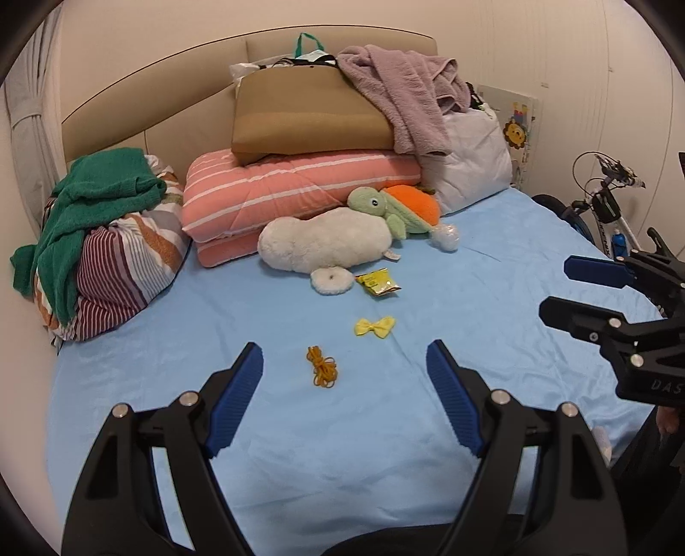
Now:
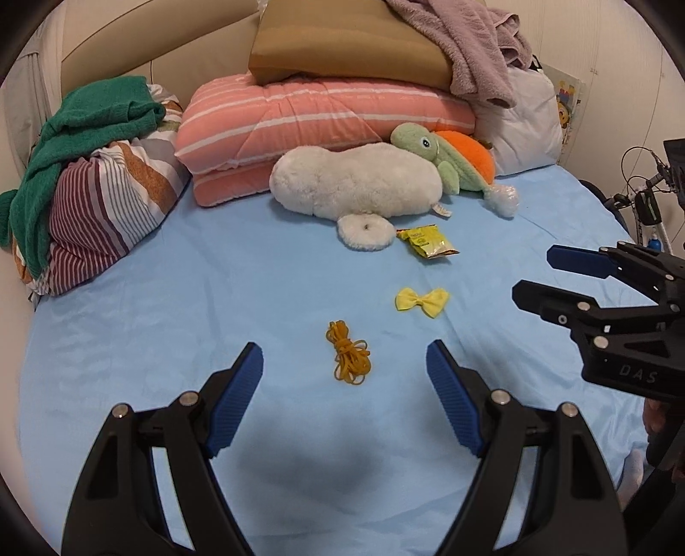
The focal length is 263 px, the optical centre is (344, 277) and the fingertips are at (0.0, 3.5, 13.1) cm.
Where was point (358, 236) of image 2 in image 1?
[326, 284]
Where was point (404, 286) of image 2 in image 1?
[361, 317]
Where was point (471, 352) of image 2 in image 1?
[413, 360]
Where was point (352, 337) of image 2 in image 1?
[324, 355]
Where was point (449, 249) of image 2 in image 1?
[393, 287]
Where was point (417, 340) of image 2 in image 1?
[371, 354]
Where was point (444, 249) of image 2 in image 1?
[389, 287]
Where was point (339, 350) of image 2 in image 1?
[315, 365]
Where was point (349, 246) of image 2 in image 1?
[319, 292]
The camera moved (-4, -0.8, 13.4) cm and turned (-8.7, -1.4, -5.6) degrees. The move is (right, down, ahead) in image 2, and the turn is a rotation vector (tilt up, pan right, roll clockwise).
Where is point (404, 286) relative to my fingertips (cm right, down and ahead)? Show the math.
Match in image 1: (361, 317)
Lens distortion: small
Corrected for the turn = (361, 317) rotated by (8.7, 1.4, 5.6) degrees = (365, 279)
Shift in x = 365 − 404 = -39 px
Pixels from centre = 365 − 344 = 21 px
Depth = (focal length × move right − pixels from centre × move ahead) ÷ shift = (263 × (-4) − 21 × 13.4) ÷ (-39) = (-1052 − 281.4) ÷ (-39) = -1333.4 ÷ (-39) = 34.2 cm
Right of the camera ≈ 8.0 cm
Down from the camera ≈ 1.1 cm
From the fingertips = (right, down, depth) − fingertips = (8.0, 1.1, 34.2) − (0.0, 3.5, 13.1) = (8.0, -2.4, 21.1) cm
Between the fingers? no
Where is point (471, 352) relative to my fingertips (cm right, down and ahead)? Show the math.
Match in image 1: (413, 360)
Lens distortion: too large to triangulate
Estimated depth ≈ 27.9 cm
Right of the camera ≈ 15.2 cm
Down from the camera ≈ 8.9 cm
From the fingertips = (right, down, depth) − fingertips = (15.2, 8.9, 27.9) − (0.0, 3.5, 13.1) = (15.2, 5.4, 14.8) cm
Between the fingers? no
